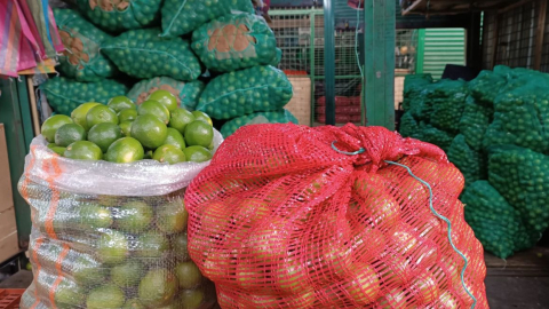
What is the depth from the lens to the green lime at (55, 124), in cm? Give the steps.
Edge pixels: (70, 116), (46, 140)
True span across the view ~ 15.7 cm
Apparent span = sqrt((70 - 46)**2 + (140 - 116)**2) = 34 px
Focal length ~ 370 px
Depth = focal length * true span / apparent span = 370 * 15.7 / 34 = 170.9 cm
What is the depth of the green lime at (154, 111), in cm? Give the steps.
Edge pixels: (138, 106), (170, 117)
True span across the view ~ 15.7 cm
Apparent span = sqrt((170 - 138)**2 + (117 - 106)**2) = 34 px
Depth = focal length * true span / apparent span = 370 * 15.7 / 34 = 170.9 cm
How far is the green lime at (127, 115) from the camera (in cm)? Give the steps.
Edge pixels: (117, 116), (137, 113)
True span across the view ~ 9.8 cm
Apparent span = sqrt((137 - 117)**2 + (116 - 113)**2) = 20 px
Depth = focal length * true span / apparent span = 370 * 9.8 / 20 = 181.3 cm
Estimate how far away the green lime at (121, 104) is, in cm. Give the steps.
Edge pixels: (107, 105), (133, 101)
True span across the view ~ 13.5 cm
Apparent span = sqrt((133 - 107)**2 + (105 - 101)**2) = 26 px
Depth = focal length * true span / apparent span = 370 * 13.5 / 26 = 192.1 cm
